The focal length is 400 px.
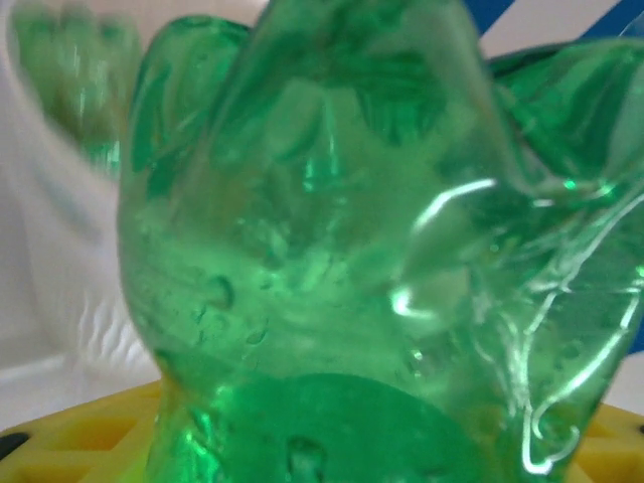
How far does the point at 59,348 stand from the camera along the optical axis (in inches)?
14.38

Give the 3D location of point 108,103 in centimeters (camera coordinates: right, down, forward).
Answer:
(-11.7, -7.5, 21.4)

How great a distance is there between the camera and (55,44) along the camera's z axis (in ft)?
0.663

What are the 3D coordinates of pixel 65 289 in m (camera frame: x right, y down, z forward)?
(-0.170, 0.032, 0.260)

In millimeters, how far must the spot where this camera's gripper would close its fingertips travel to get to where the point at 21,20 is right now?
235

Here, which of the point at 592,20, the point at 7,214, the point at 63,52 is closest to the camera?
the point at 63,52

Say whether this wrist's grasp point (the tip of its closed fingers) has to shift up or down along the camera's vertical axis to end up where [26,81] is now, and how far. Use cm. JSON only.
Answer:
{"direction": "up", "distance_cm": 11.0}

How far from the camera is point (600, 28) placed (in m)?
0.530

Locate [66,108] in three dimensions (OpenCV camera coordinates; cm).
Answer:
(-13.3, -6.9, 20.3)

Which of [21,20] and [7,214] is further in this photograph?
[7,214]

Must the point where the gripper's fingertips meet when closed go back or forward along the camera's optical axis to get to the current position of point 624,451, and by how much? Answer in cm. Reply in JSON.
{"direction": "back", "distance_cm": 3.6}

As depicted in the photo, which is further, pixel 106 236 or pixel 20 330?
pixel 20 330

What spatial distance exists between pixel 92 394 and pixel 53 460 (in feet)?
1.262

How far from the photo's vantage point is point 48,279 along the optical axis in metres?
0.266

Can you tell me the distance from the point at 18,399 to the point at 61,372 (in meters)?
0.037

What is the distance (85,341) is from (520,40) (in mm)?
689

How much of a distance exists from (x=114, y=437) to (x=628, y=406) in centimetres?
74.7

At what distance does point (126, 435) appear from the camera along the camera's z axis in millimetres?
69

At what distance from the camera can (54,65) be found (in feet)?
0.654

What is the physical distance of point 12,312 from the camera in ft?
1.241

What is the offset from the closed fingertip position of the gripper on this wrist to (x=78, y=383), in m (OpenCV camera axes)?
(-0.236, 0.102, 0.283)

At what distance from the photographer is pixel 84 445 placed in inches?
2.60

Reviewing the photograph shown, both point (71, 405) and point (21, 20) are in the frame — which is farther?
point (71, 405)

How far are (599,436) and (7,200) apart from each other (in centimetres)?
54.2

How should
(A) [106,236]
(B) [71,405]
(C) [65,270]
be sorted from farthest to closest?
(B) [71,405], (C) [65,270], (A) [106,236]

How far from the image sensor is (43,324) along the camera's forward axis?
14.66 inches
